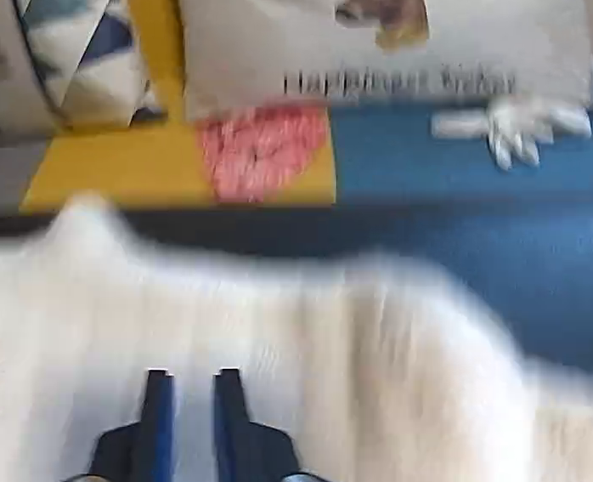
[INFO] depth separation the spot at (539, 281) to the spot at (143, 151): 408 mm
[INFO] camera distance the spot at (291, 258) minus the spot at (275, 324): 46 mm
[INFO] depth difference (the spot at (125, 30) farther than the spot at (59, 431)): 423 mm
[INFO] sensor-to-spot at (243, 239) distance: 233 mm
